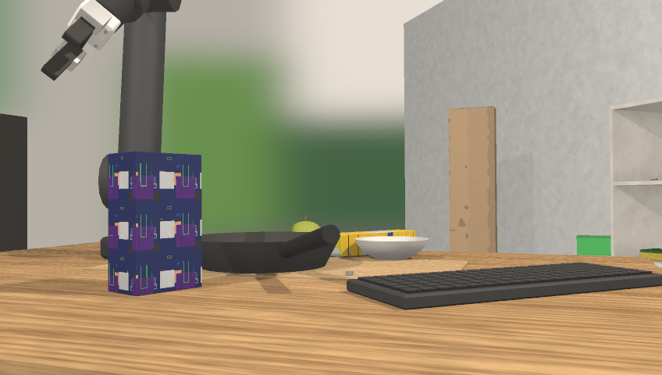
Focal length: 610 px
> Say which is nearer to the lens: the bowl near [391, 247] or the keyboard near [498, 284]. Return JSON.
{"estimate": "keyboard"}
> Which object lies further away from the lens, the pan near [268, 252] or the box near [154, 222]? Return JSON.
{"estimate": "pan"}
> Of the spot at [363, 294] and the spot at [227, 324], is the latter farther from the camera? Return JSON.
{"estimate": false}
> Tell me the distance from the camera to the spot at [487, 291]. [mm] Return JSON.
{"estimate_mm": 626}
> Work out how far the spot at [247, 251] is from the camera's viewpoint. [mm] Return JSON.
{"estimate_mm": 837}
